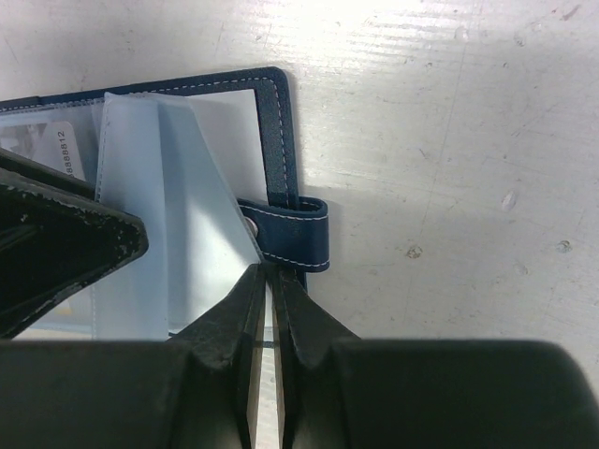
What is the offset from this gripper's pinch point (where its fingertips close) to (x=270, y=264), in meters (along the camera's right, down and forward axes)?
(0.001, -0.004, -0.005)

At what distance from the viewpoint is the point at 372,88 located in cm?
12.6

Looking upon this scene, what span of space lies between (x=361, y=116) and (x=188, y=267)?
0.082 m

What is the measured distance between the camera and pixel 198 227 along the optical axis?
14.4cm

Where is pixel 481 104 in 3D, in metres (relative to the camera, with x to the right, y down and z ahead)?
(0.052, -0.035, 0.120)

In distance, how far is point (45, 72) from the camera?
0.152 metres

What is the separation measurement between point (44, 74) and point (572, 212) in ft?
0.625

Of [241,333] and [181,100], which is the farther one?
[181,100]

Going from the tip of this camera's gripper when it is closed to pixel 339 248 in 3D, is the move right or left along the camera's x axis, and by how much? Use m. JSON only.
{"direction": "right", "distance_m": 0.026}

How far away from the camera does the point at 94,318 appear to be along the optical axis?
0.164 m

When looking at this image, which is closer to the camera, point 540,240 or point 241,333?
point 241,333

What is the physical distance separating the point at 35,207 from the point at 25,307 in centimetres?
2.7

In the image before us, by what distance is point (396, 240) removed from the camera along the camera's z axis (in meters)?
0.139

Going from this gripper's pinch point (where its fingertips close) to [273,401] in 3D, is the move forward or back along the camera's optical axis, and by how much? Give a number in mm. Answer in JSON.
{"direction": "forward", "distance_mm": 26}

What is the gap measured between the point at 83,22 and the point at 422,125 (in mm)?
124

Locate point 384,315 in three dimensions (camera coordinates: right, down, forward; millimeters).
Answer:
(30, 33, 149)

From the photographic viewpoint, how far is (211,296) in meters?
0.152

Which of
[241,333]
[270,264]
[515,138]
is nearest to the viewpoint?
[241,333]

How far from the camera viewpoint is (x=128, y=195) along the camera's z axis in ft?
0.435

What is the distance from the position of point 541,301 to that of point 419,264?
3.9 cm

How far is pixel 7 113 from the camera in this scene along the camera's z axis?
15.8cm

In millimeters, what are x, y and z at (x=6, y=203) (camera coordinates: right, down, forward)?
(-67, -5, 89)

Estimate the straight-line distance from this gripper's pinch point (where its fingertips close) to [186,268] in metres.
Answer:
0.031

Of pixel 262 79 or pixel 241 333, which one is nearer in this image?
pixel 241 333

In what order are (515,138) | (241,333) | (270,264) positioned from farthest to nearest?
(270,264) → (515,138) → (241,333)

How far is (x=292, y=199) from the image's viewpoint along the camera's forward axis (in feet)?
0.455

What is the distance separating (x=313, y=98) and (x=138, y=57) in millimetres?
65
